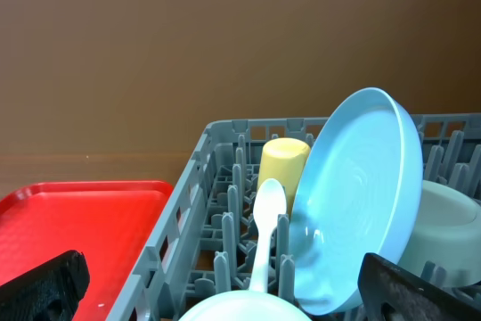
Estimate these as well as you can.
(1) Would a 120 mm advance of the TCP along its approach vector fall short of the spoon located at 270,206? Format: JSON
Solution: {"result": true}
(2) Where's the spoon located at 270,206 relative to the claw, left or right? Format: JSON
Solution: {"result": "right"}
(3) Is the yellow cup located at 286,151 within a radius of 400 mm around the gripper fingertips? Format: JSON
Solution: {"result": true}
